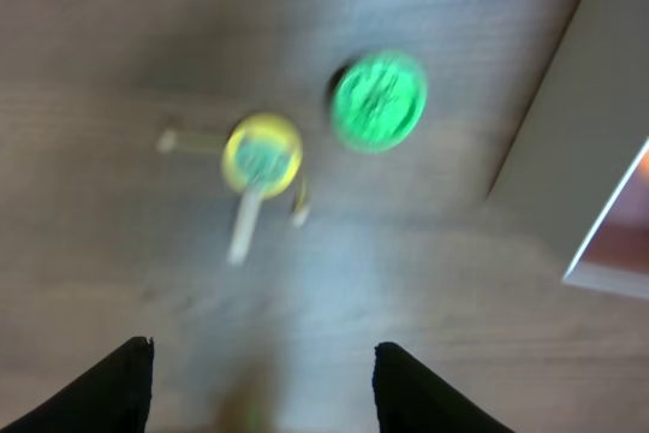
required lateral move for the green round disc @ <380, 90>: Right.
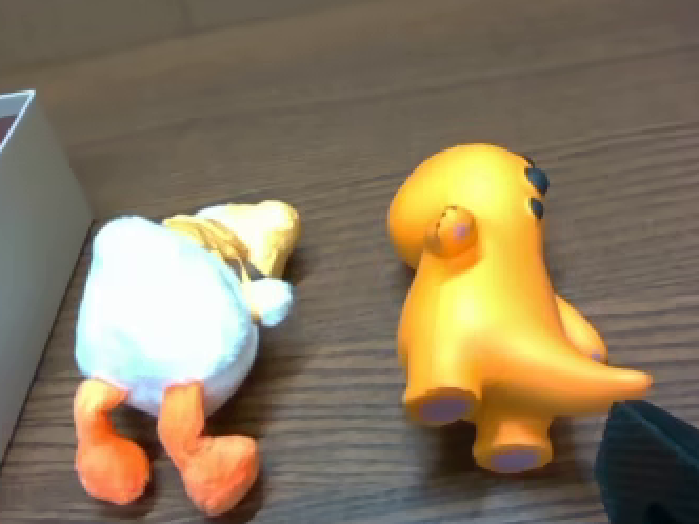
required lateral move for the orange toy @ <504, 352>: Right.
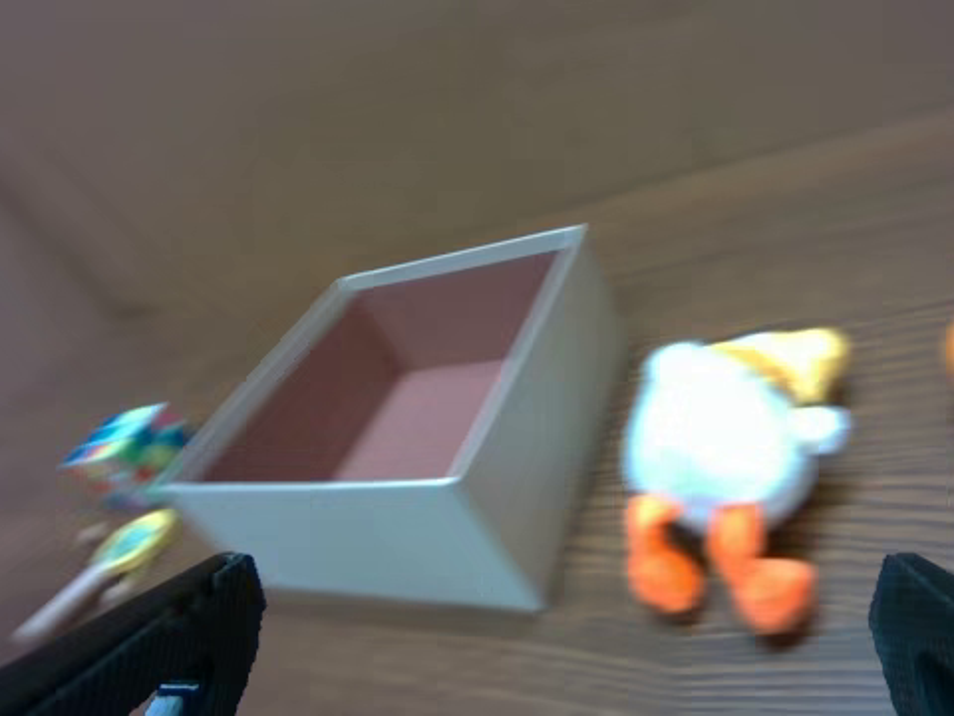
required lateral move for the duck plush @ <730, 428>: Right.
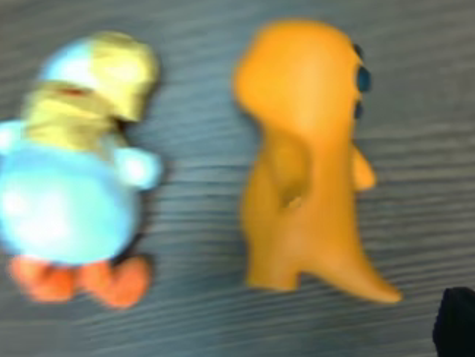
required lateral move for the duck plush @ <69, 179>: Left.
